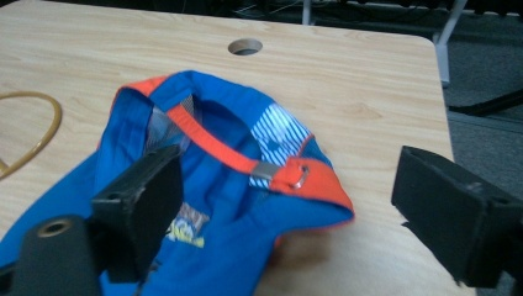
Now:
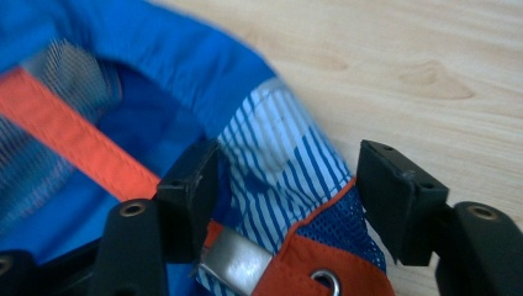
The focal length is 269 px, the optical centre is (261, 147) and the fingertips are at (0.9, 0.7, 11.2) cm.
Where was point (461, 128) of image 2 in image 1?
[374, 131]
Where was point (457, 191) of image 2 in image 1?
[371, 157]
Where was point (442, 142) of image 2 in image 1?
[365, 137]
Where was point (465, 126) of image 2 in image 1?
[376, 130]
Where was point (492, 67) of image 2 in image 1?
[391, 104]
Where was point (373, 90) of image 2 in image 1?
[329, 117]
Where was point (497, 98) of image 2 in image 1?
[393, 117]
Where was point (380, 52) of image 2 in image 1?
[333, 100]
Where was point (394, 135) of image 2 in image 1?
[340, 135]
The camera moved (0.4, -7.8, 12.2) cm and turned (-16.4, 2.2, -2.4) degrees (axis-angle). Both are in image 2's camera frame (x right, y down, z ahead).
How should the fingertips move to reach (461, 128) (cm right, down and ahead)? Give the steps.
Same point in image 1: (374, 131)
Lens distortion: small
Corrected for the turn = (374, 131) rotated by (16.4, -2.2, 2.4) degrees = (370, 56)
Disparity in x = 370 - 461 = -91 px
Pixels from centre = 370 - 261 = 109 px
Depth = (focal length · move right - pixels from centre · move ahead) / disparity = (269 · 0.4 - 109 · 12.2) / (-91) = (107.6 - 1329.8) / (-91) = -1222.2 / (-91) = 13.4 cm
Right of the camera = (x - centre x) · depth / focal length = (461 - 261) · 13.4 / 269 = 10.0 cm
Down from the camera = (y - centre y) · depth / focal length = (128 - 147) · 13.4 / 269 = -0.9 cm
Offset = (right, down, depth) - fingertips = (10.0, -0.9, 13.4) - (0.9, 0.7, 11.2) = (9.1, -1.6, 2.2) cm
If I closed now, would that point be between the fingertips? no
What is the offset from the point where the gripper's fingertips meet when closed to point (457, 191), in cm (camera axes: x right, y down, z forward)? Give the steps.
Same point in image 1: (371, 157)
Lens distortion: small
Corrected for the turn = (371, 157) rotated by (16.4, -2.2, 2.4) degrees = (363, 84)
Disparity in y = 84 - 191 = -107 px
Pixels from centre = 84 - 147 = -63 px
Depth = (focal length · move down - pixels from centre · move ahead) / disparity = (269 · (-7.8) - (-63) · 12.2) / (-107) = (-2098.2 - (-768.6)) / (-107) = -1329.6 / (-107) = 12.4 cm
Right of the camera = (x - centre x) · depth / focal length = (457 - 261) · 12.4 / 269 = 9.0 cm
Down from the camera = (y - centre y) · depth / focal length = (191 - 147) · 12.4 / 269 = 2.0 cm
Offset = (right, down, depth) - fingertips = (9.0, 2.0, 12.4) - (0.9, 0.7, 11.2) = (8.1, 1.3, 1.2) cm
If I closed now, would that point be between the fingertips? no
